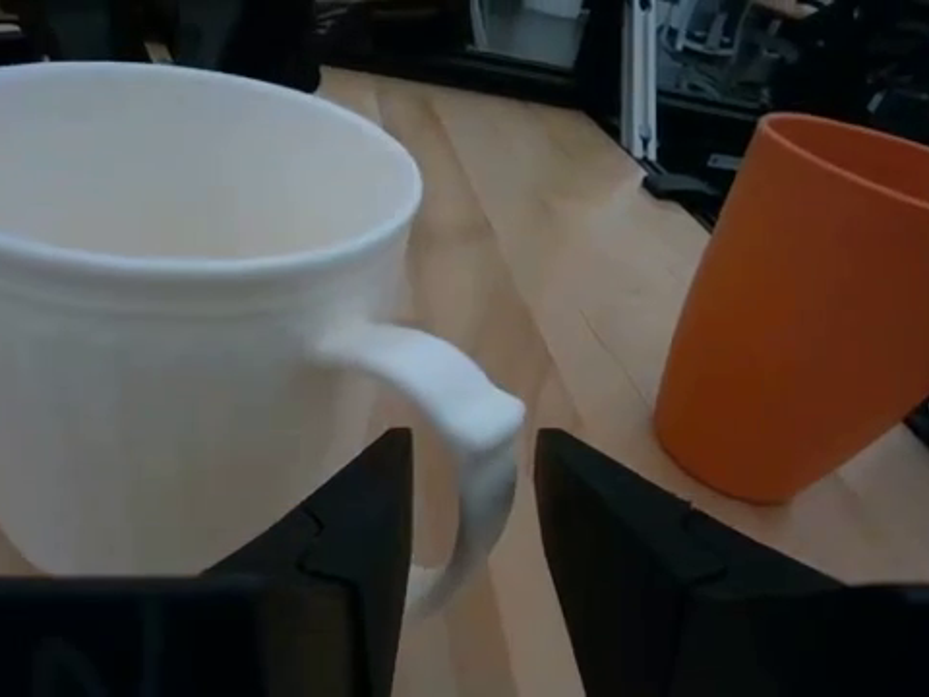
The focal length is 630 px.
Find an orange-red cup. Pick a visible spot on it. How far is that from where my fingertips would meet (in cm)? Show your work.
Where the fingertips would meet: at (486, 463), depth ~ 11.0 cm
Orange-red cup: at (869, 272), depth ~ 14.2 cm
Ahead = object depth - fingertip depth = 14.2 - 11.0 = 3.2 cm
Right of the fingertips ~ 9.1 cm
Down from the fingertips ~ -3.8 cm
Straight-line distance = sqrt(ahead**2 + right**2 + down**2) = sqrt(3.2**2 + 9.1**2 + (-3.8)**2) = 10.4 cm
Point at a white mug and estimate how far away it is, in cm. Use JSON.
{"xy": [149, 213], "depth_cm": 15.2}
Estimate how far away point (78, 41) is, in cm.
16.9
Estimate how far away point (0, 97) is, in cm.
11.9
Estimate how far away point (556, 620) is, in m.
0.155
